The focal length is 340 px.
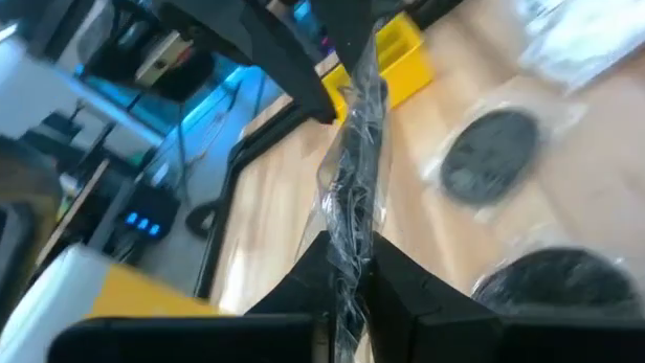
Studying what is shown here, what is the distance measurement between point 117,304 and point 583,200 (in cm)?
33.9

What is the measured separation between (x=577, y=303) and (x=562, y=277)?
18 millimetres

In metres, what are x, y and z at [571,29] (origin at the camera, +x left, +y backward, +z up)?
(-0.211, -0.288, 0.129)

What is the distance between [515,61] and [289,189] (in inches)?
13.19

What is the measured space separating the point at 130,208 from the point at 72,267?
11.356ft

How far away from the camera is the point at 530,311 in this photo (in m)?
0.21

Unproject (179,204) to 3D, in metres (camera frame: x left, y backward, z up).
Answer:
(1.525, -3.600, -0.248)

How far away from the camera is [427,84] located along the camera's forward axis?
0.43 m

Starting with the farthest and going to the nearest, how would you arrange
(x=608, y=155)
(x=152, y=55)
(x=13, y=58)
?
(x=13, y=58) > (x=608, y=155) > (x=152, y=55)

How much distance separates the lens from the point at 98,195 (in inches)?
128.25

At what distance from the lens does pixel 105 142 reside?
149.66 inches

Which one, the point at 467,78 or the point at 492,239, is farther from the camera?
the point at 467,78

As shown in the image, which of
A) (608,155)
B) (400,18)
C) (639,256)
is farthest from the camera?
(400,18)

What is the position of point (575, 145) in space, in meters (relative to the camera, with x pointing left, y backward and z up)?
(-0.194, -0.259, 0.027)

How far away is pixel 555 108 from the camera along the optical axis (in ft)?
0.94

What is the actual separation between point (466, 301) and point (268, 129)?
0.66 meters

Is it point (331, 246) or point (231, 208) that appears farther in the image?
point (231, 208)

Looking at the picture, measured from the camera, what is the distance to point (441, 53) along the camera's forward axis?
0.46 meters

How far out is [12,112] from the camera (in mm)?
3371

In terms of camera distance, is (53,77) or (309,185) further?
(53,77)

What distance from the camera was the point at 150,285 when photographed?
281 millimetres

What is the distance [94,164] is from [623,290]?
4.33 m

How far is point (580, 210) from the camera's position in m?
0.23
